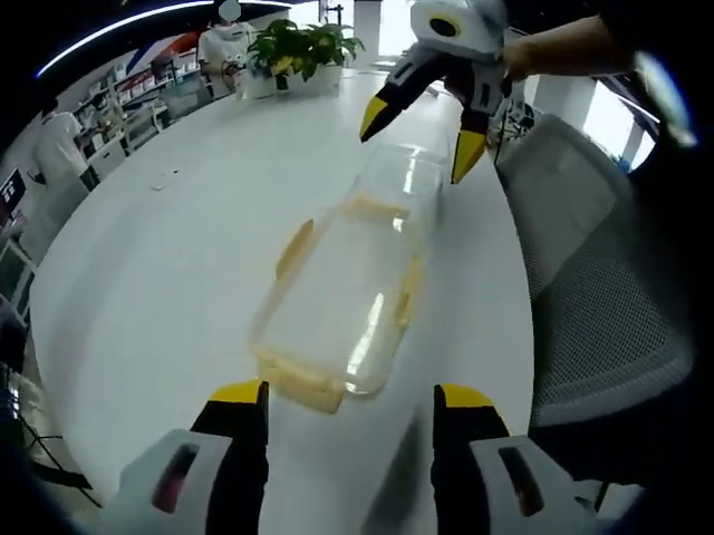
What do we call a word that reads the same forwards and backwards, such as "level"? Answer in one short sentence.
Such a word is called a palindrome.
Give the depth of the spot at pixel <497, 113> relative to the camera.
14cm
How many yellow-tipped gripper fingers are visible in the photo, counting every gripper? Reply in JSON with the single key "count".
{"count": 4}
please estimate depth for the white table @ <166, 290>
19cm
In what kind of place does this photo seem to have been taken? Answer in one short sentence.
It seems to have been taken indoors, in a bright office or lab.
Checking: how far is the spot at pixel <399, 365> from my camera right now?
16cm
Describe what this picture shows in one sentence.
Two grippers with yellow-tipped fingers are over a white table, around a clear plastic object with tan pieces along its edges, with leafy plants and people in the background.
